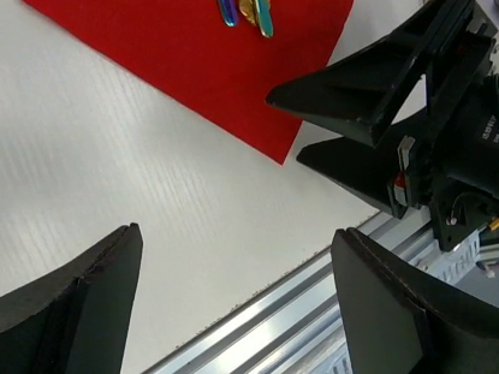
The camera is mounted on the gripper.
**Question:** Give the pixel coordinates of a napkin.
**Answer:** (186, 33)

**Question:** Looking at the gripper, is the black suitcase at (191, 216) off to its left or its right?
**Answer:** Black suitcase not visible

